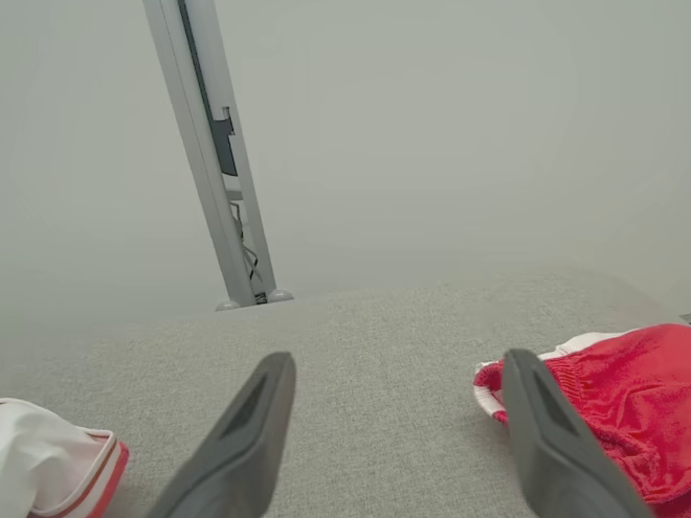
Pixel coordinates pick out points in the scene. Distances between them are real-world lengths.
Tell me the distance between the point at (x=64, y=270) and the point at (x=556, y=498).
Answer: Between the point at (x=64, y=270) and the point at (x=556, y=498), the distance is 78.5 cm.
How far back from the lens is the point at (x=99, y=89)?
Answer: From the viewpoint of this photo, the point at (x=99, y=89) is 66.4 cm away.
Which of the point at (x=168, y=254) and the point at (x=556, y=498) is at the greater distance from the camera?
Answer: In this photo, of the point at (x=168, y=254) and the point at (x=556, y=498), the more distant one is the point at (x=168, y=254).
